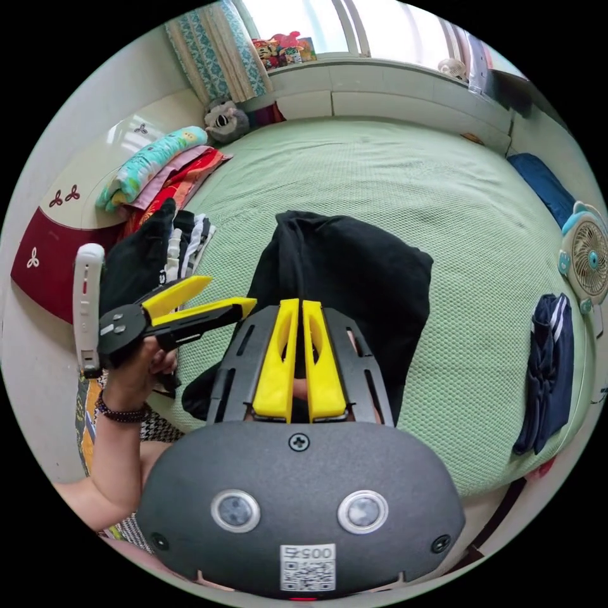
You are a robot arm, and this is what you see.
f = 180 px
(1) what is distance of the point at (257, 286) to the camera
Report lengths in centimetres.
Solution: 31.4 centimeters.
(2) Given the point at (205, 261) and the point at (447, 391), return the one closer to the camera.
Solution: The point at (447, 391), it seems.
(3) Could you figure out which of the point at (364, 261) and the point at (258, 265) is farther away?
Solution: The point at (258, 265), it's more distant.
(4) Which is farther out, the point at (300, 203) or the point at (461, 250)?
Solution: The point at (300, 203) is more distant.
